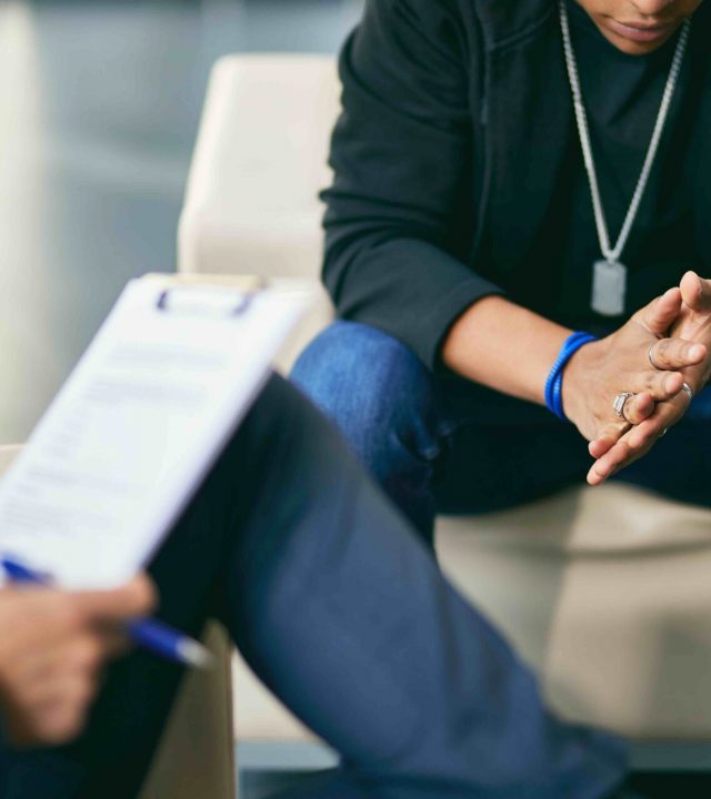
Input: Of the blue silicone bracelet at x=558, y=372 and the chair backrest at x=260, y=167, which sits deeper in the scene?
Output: chair backrest
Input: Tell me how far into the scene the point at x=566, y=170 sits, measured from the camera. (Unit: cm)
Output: 178.9
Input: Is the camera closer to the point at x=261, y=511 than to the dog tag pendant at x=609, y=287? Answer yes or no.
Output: yes
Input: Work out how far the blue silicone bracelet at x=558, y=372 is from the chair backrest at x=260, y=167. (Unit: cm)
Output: 49.8
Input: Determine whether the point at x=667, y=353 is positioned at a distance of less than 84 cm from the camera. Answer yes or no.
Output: no
